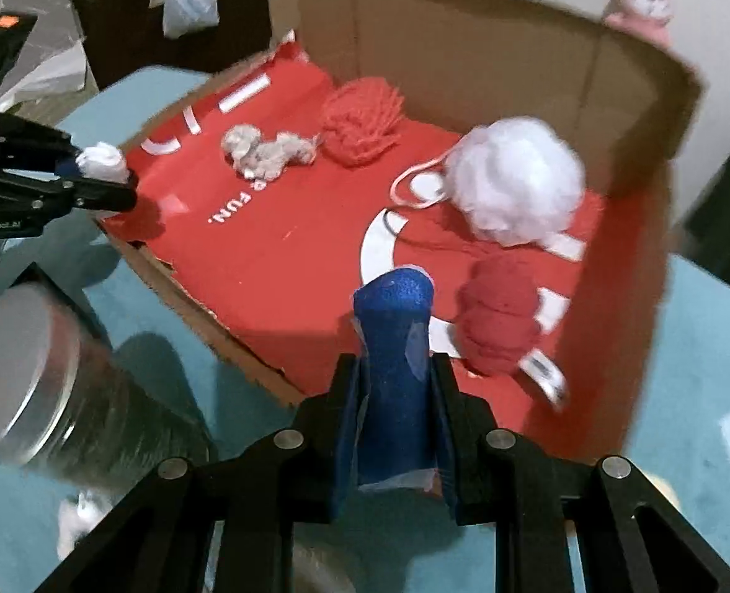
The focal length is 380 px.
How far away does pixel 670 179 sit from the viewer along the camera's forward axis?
16.3cm

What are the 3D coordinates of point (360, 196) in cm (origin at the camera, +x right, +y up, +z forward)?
(-0.4, 7.2, 27.1)

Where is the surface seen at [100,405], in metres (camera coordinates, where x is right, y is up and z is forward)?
(-0.084, -0.036, 0.097)

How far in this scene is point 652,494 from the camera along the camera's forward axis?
0.051 meters

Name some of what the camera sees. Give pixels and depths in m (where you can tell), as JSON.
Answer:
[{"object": "metal lid", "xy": [53, 406]}, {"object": "dark red soft roll", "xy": [500, 316], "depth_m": 0.182}, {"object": "blue sponge", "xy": [394, 332], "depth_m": 0.114}]

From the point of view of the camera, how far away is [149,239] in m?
0.257

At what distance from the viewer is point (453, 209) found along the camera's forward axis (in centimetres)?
26.1

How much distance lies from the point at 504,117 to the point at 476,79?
0.128 feet

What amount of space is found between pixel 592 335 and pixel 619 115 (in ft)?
0.528

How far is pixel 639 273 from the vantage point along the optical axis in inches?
6.63

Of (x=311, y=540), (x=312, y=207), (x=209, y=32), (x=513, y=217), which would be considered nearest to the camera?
(x=311, y=540)

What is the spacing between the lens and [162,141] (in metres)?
0.268

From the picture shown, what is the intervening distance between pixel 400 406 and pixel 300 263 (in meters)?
0.152

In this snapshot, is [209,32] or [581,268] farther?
[209,32]

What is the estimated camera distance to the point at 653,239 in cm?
16.4

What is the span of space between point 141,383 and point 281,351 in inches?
3.77

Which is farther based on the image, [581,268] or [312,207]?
[312,207]

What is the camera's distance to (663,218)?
0.157 m
